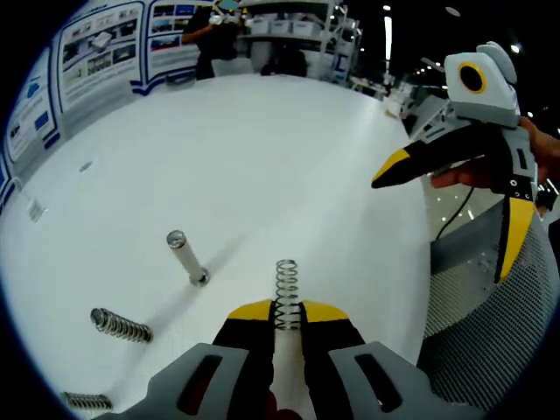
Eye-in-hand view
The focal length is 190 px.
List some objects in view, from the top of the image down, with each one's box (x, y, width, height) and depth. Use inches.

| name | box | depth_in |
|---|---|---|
| gray mesh chair | [212, 58, 42, 19] | 42.6 |
| silver metal rod | [166, 230, 44, 57] | 3.6 |

